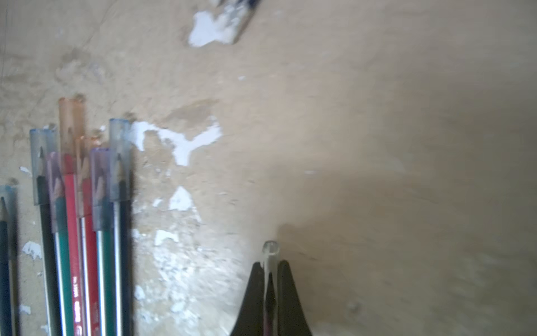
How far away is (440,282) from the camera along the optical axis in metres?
0.09

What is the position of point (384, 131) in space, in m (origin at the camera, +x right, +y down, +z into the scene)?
(0.062, -0.017, 0.099)

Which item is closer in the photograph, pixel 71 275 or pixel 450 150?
pixel 450 150

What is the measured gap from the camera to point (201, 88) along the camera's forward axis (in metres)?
0.12

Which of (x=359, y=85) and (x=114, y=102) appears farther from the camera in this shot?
(x=114, y=102)

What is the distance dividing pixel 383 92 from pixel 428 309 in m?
0.10

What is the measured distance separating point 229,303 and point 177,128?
10.1cm

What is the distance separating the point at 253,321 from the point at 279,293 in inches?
0.60

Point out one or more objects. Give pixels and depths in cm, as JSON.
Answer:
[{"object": "protective cover", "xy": [120, 163], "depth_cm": 11.4}]

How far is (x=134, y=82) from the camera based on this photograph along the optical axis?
12.2cm

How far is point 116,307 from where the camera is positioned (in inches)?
4.40

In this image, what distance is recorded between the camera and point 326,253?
0.332 ft

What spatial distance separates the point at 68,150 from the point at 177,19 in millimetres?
103

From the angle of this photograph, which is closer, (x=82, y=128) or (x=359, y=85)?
(x=359, y=85)

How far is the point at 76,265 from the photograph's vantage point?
115mm

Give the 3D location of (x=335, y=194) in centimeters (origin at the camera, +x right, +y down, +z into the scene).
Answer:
(3.6, 1.3, 10.2)

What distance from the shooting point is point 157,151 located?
0.386 feet

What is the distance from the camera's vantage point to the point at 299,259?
10.3 centimetres
